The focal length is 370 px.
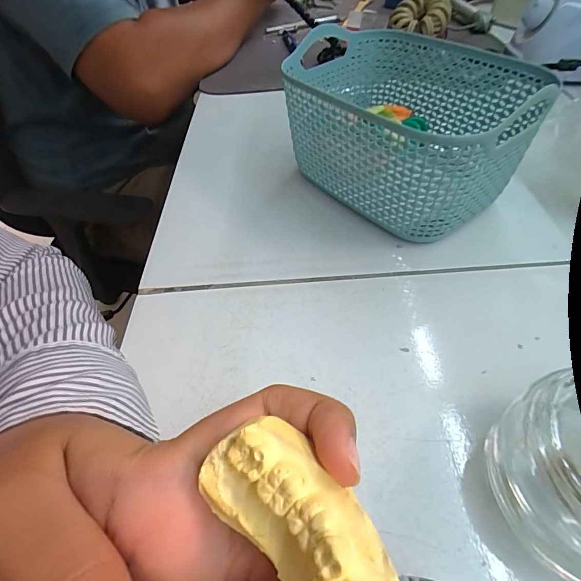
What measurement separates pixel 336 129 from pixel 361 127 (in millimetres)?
24

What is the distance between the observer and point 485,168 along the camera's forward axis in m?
0.21

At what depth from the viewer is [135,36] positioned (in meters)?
0.40

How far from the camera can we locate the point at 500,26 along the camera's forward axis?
48.8cm

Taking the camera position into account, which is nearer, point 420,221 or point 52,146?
point 420,221

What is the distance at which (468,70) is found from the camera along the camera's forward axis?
26.4 centimetres

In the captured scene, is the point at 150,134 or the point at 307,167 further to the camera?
the point at 150,134

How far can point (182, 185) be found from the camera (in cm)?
31.6

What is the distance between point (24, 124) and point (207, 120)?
39.8cm

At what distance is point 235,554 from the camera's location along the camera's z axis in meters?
0.10

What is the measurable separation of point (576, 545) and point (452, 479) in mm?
46

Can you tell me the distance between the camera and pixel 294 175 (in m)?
0.32

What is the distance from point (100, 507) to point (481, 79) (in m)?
0.32

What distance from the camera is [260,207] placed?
29.9cm

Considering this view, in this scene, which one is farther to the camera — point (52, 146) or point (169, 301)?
point (52, 146)

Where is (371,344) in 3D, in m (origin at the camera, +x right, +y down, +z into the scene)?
(0.046, 0.031, 0.208)

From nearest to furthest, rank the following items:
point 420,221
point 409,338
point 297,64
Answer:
point 409,338 → point 420,221 → point 297,64

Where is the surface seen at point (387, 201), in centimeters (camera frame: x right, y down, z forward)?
(6.3, -5.7, 23.8)

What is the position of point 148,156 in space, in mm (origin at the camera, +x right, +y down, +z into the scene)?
(-251, -237, 651)

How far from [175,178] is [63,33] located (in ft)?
0.84

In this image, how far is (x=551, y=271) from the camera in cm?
23.2

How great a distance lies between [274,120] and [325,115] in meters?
0.18

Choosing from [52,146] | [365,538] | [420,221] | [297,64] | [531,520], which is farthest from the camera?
[52,146]
